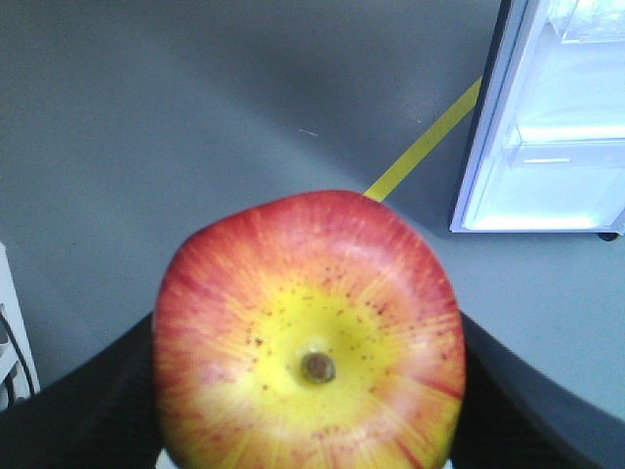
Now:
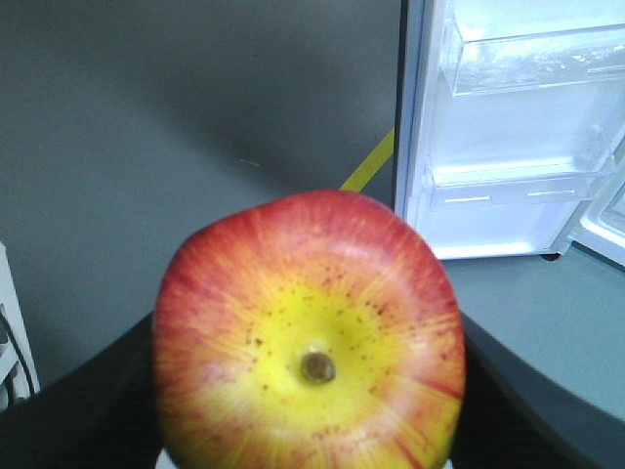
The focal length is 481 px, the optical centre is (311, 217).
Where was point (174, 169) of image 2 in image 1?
[234, 133]
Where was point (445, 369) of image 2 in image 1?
moved
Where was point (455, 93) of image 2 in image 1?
[563, 40]
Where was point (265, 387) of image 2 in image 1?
moved
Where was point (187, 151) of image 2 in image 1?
[247, 117]
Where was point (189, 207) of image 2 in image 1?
[249, 169]
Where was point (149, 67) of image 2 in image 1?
[212, 36]
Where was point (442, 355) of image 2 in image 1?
moved
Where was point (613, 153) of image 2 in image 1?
out of view
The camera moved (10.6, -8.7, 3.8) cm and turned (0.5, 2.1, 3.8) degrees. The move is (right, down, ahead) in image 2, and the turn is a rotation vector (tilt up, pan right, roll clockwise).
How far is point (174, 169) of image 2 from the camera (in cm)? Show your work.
Match in image 1: (234, 133)
Lens distortion: small
Without the rotation = (234, 133) rotated by (-0.5, -2.1, -3.8) degrees = (211, 143)
Disparity in x = 211 - 174 = 37 px
Pixels from centre = 211 - 311 = -100 px
Depth = (focal length * move right - pixels from centre * move ahead) / disparity = (481 * 10.6 - (-100) * 3.8) / 37 = (5098.6 - (-380)) / 37 = 5478.6 / 37 = 148.1 cm
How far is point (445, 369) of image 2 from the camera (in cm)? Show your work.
Match in image 1: it moved, so can't triangulate
Depth by eye ~ 9.3 cm
